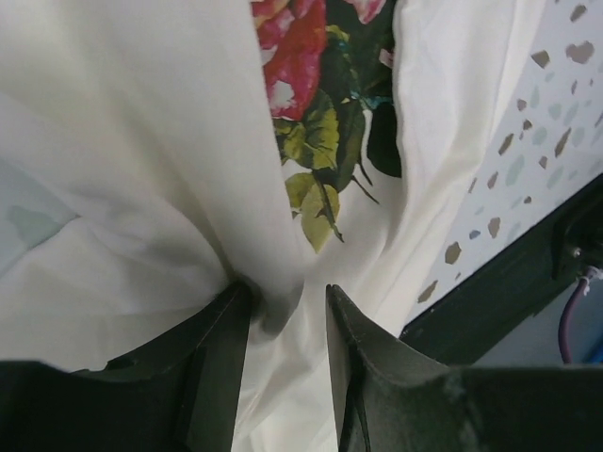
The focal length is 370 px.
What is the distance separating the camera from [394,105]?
155mm

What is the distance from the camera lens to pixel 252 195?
14.2 cm

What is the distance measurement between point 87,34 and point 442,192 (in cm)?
16.5

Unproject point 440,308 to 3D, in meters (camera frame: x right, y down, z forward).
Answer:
(0.095, 0.057, 0.262)

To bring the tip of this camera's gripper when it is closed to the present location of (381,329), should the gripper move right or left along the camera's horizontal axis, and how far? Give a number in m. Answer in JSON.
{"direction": "right", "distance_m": 0.027}

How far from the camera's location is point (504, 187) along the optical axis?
0.239m

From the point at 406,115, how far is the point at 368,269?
79mm

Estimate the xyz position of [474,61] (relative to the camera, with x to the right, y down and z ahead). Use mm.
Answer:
(79, -79, 172)

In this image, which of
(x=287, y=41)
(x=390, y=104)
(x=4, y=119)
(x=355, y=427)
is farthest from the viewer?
(x=390, y=104)

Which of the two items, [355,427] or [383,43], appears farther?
[383,43]

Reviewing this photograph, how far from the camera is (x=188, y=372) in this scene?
7.0cm

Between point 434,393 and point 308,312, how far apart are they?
5.77 inches

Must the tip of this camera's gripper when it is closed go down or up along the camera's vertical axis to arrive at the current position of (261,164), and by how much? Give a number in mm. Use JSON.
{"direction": "up", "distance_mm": 49}

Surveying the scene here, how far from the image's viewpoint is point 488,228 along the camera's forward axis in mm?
251

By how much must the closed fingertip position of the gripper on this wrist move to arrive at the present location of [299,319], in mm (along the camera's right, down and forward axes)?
(4, 19, 29)

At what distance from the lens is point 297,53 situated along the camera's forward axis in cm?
13.3

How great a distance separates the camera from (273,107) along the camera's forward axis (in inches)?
5.46

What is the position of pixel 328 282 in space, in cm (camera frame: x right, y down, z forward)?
(1.0, 2.7, 18.4)

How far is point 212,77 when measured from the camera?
0.121m

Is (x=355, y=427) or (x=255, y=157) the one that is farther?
(x=255, y=157)

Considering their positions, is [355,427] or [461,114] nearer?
[355,427]

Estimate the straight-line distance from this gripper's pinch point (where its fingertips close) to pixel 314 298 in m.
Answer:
0.037

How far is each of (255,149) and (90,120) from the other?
0.178 feet

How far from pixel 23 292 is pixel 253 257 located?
0.081 m

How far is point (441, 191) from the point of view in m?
0.192

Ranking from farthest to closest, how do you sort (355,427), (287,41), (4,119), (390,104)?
(390,104) → (287,41) → (4,119) → (355,427)
